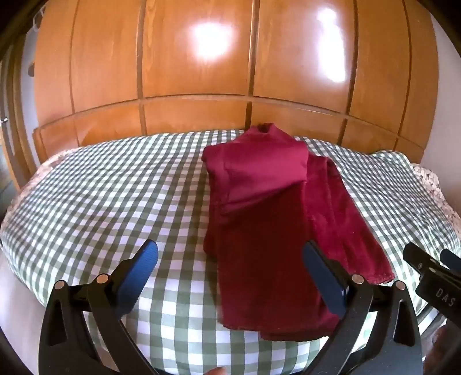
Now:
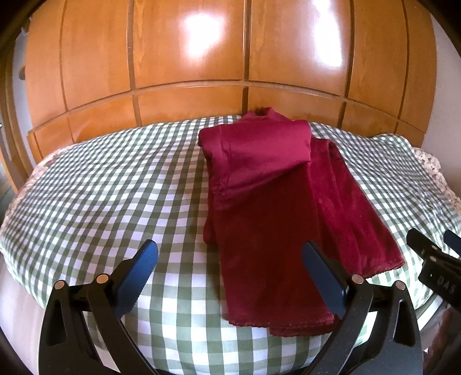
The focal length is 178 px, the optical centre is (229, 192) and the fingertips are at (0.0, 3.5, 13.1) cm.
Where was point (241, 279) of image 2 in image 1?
[237, 287]
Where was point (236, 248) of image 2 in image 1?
[232, 259]
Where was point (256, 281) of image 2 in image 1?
[251, 289]
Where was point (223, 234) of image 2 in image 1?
[221, 245]
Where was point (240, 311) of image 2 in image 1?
[235, 315]
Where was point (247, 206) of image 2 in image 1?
[245, 220]
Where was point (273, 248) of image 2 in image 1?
[267, 261]
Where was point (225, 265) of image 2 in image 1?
[222, 273]
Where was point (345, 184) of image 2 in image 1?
[340, 201]
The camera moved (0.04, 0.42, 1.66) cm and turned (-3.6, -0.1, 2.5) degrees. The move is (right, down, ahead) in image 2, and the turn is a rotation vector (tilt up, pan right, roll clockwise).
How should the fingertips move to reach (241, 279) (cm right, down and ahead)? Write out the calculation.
Match in image 1: (237, 287)
Lens distortion: too large to triangulate
Depth ≈ 15.9 cm
Right of the camera ≈ 1.2 cm
Down from the camera ≈ 8.5 cm
Offset = (right, down, depth) - fingertips = (1.2, 8.5, 15.9) - (0.0, 3.5, 13.1) = (1.2, 5.0, 2.8) cm
Would closing now pinch that exact spot? no
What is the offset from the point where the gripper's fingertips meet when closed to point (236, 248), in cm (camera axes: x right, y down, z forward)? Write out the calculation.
Match in image 1: (232, 259)
Lens distortion: small
Without the rotation = (232, 259) rotated by (3.6, 0.1, -2.5) degrees = (235, 246)
Parallax in y = 246 - 248 = -2 px, too small to triangulate
Depth ≈ 18.5 cm
Right of the camera ≈ 0.7 cm
Down from the camera ≈ 6.0 cm
Offset = (right, down, depth) - fingertips = (0.7, 6.0, 18.5) - (0.0, 3.5, 13.1) = (0.7, 2.5, 5.4) cm
Would closing now pinch that exact spot? no
